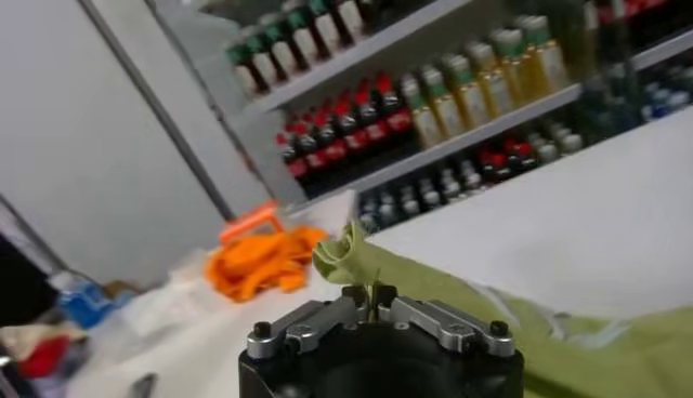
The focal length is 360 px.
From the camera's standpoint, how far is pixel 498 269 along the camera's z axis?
422 mm

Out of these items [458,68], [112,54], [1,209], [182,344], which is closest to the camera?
[182,344]

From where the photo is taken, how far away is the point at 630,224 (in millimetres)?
383

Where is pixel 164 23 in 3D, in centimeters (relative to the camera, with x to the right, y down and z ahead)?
(-47.2, -46.9, 91.6)

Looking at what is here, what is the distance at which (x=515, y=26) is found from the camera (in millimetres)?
996

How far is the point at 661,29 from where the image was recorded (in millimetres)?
900

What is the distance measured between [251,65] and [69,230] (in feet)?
5.548

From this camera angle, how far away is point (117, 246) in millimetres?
2025

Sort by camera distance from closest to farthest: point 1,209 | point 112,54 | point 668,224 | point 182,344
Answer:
point 668,224 → point 182,344 → point 112,54 → point 1,209

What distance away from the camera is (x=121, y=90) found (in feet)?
5.468

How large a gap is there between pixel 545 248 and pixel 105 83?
1946mm

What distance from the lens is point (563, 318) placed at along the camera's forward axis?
0.321 metres

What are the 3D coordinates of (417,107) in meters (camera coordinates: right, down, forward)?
(0.206, -0.283, 1.040)

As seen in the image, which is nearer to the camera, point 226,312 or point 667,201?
point 667,201

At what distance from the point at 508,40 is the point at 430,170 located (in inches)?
19.05

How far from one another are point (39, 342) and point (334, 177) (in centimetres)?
83.5

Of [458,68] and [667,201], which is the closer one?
[667,201]

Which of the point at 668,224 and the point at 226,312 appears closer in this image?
the point at 668,224

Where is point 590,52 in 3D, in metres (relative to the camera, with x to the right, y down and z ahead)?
(0.584, -0.364, 0.847)

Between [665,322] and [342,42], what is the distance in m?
0.955

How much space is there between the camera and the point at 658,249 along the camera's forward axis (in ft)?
1.121

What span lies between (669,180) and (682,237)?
4.09 inches

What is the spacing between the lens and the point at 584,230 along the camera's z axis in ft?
1.336
